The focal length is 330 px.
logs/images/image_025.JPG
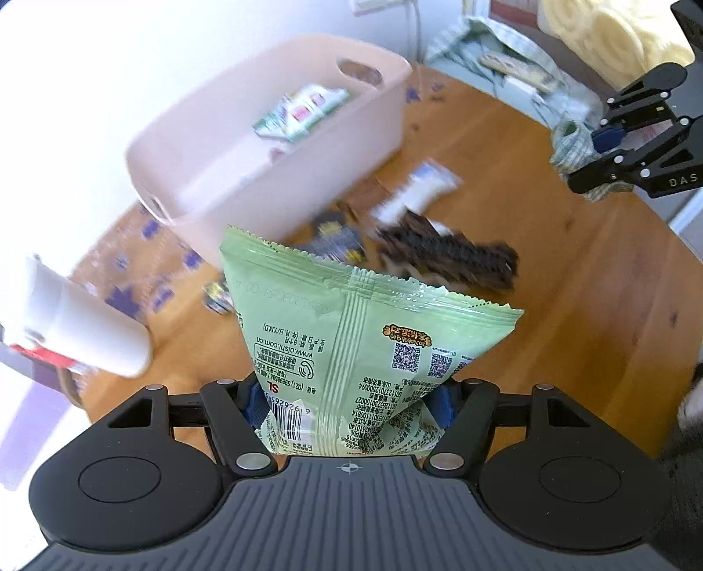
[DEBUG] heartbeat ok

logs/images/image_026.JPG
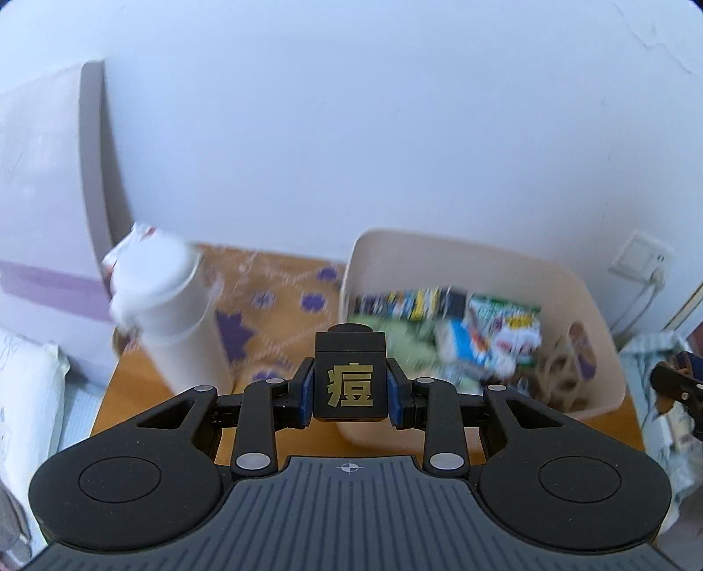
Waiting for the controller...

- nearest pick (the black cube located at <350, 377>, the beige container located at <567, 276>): black cube
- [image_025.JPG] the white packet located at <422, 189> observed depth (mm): 339
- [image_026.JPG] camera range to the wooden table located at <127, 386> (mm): 294
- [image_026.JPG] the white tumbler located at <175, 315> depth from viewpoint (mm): 185
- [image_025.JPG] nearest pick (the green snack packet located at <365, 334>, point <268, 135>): green snack packet located at <365, 334>
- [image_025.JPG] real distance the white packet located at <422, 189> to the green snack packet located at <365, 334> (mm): 284
